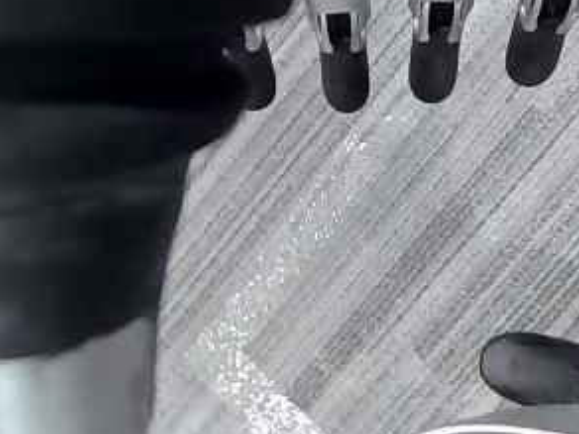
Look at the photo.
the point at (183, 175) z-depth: 0.07 m
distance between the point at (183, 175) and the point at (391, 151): 0.56 m
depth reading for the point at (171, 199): 0.07 m
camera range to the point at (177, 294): 0.69 m
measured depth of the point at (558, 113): 0.56 m
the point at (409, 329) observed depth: 0.60 m
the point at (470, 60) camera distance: 0.59 m
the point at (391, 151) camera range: 0.62 m
